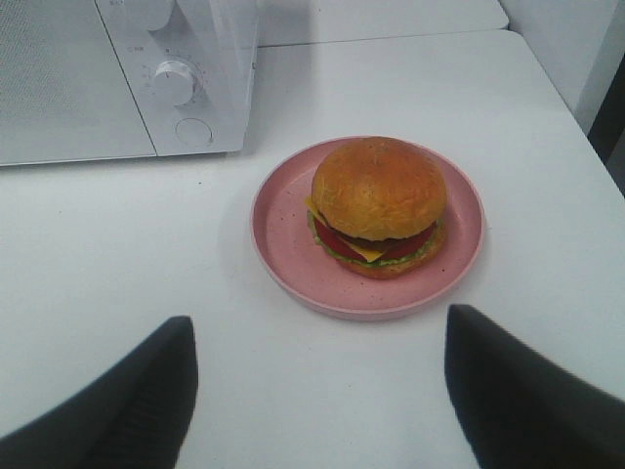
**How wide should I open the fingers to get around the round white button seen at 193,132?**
Around 3.5 centimeters, I'd say.

